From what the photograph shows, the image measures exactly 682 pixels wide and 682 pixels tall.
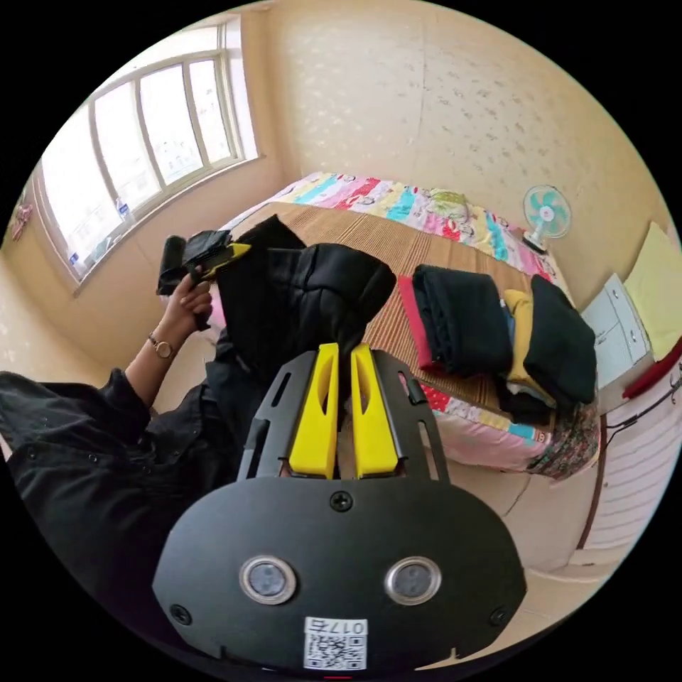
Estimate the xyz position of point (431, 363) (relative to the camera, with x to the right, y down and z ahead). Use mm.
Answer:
(217, 33, 440)

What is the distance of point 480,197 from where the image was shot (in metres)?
0.940

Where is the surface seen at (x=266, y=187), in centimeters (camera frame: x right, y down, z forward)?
(-67.0, -148.0, 138.6)

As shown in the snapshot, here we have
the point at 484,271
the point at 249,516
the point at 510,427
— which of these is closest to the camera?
the point at 249,516

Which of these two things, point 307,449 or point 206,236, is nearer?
point 307,449

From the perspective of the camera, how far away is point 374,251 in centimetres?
72.5

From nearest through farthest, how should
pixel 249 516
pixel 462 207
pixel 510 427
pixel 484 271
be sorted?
pixel 249 516
pixel 510 427
pixel 484 271
pixel 462 207

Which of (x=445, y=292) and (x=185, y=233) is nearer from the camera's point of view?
(x=445, y=292)

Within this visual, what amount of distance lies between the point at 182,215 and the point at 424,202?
1628 millimetres

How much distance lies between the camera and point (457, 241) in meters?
0.778

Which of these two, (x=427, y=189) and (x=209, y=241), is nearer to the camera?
(x=209, y=241)

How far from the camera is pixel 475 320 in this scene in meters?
0.391

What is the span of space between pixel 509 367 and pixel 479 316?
5.67 inches

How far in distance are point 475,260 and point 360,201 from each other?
731mm

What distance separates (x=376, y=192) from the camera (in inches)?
41.73

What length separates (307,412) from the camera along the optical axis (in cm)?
7.6

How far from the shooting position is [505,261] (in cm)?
71.5

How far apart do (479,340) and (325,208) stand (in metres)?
1.028

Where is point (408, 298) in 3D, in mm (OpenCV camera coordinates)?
(206, -155, 567)

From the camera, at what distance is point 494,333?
375 millimetres

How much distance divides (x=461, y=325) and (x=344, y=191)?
1.232m

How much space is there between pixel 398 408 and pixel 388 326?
49.2cm

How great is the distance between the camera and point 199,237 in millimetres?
749
